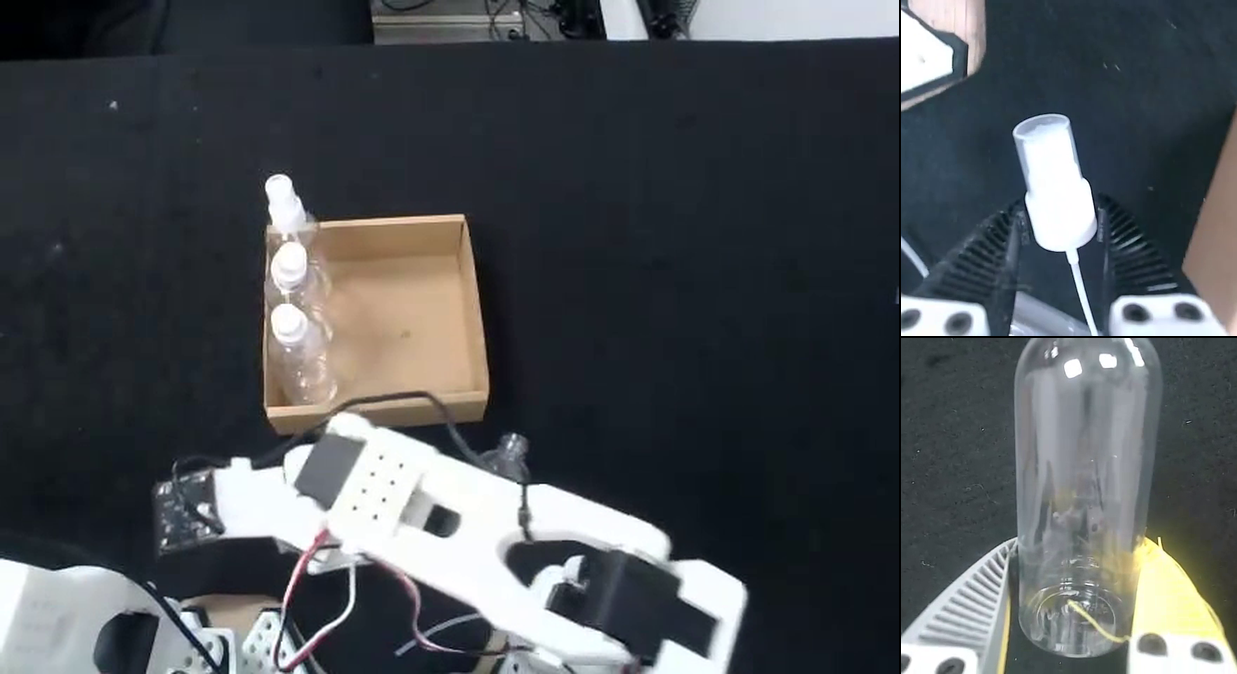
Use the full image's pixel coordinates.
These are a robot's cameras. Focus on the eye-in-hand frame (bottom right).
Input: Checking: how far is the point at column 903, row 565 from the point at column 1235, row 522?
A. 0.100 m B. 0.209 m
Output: B
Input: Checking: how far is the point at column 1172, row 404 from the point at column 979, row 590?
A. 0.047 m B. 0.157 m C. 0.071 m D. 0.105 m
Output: B
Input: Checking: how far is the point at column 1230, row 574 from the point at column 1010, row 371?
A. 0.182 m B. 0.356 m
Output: A
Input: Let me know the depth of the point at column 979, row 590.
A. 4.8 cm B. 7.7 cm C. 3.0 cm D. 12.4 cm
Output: D
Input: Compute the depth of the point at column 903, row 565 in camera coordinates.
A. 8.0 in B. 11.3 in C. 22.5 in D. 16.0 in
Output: A
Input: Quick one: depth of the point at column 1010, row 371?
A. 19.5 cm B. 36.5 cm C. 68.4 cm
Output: A
